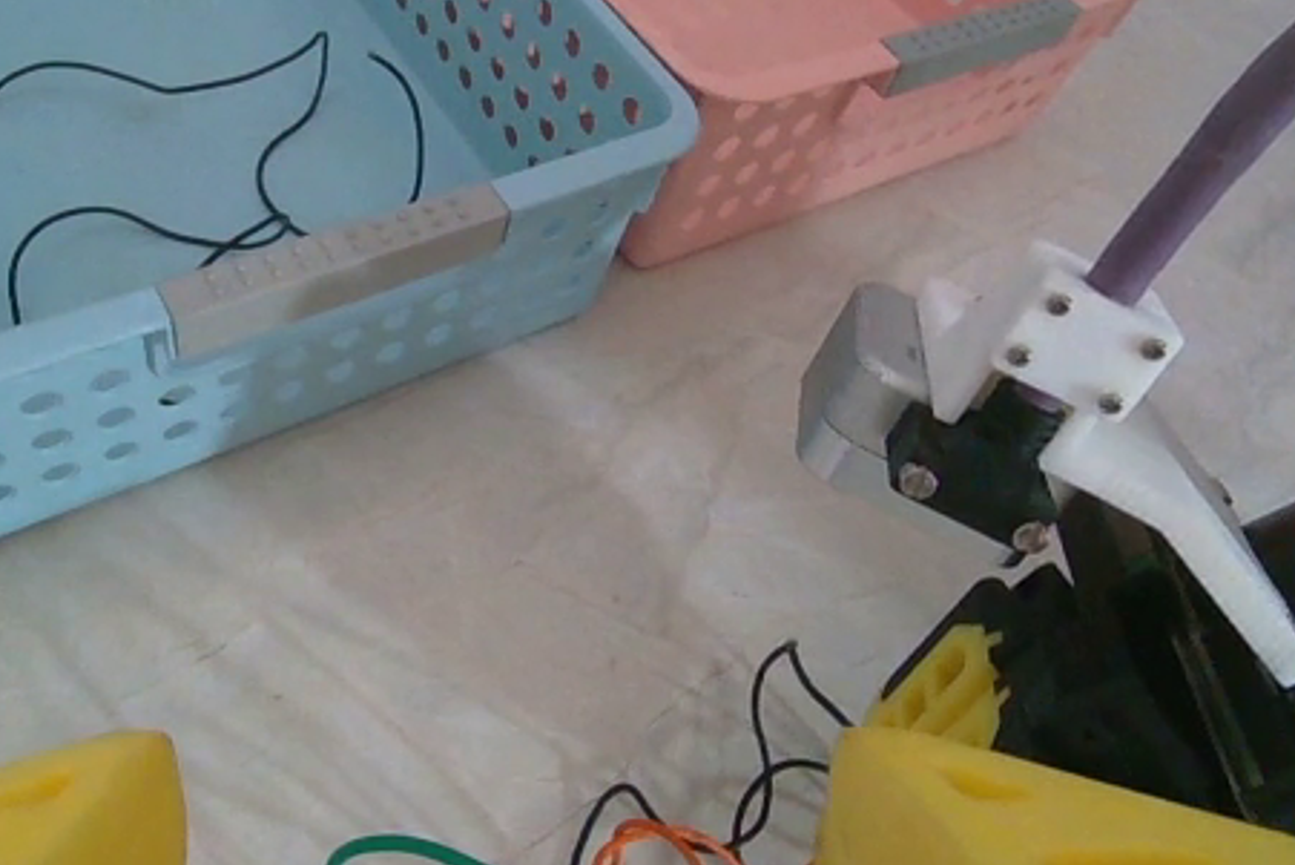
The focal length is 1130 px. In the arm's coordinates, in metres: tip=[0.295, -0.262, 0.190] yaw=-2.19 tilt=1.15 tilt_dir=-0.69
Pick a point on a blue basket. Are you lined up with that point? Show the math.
Blue basket: at (334, 254)
Where the gripper would land if it went straight down: below the picture
Offset right in the picture ≈ -0.021 m
Offset up in the picture ≈ 0.137 m
Picture right, in the arm's axes = (cos(yaw), sin(yaw)) = (cos(-2.19), sin(-2.19)) = (-0.580, -0.814)
Picture up, in the arm's axes = (-sin(yaw), cos(yaw)) = (0.814, -0.580)
Move = offset right * picture right + offset up * picture up = -0.021 * (-0.580, -0.814) + 0.137 * (0.814, -0.580) = (0.124, -0.062) m
New position = tip + move = (0.295, -0.262) + (0.124, -0.062) = (0.419, -0.324) m
Length of the move = sqrt(0.124^2 + (-0.062)^2) = 0.139 m
Lined up (within 0.02 m)? 0.139 >= 0.02, so no
